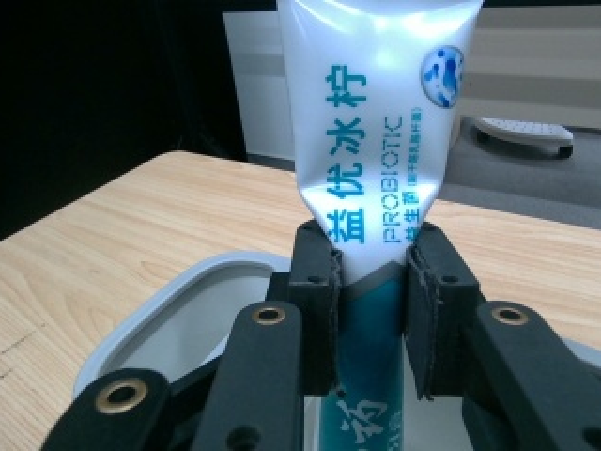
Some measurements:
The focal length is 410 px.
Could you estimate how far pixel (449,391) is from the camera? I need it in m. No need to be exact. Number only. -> 0.08
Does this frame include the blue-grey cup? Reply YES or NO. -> NO
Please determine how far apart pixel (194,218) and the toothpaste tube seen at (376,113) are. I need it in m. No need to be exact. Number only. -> 0.34
